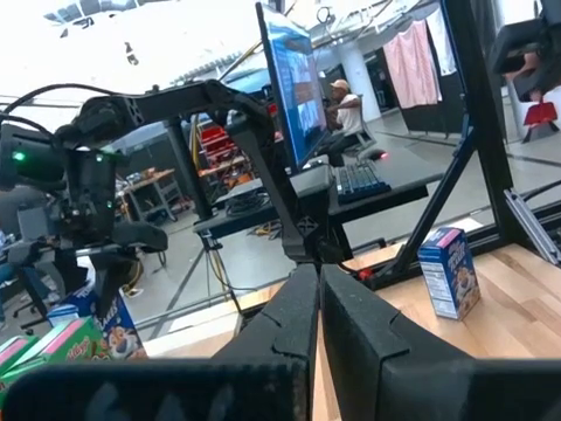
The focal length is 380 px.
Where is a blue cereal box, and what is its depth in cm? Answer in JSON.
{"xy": [445, 256], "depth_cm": 54.6}
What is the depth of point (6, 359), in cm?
32.7
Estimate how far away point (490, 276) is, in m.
0.64
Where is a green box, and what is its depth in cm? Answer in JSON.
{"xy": [71, 343], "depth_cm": 32.5}
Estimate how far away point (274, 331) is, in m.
0.07
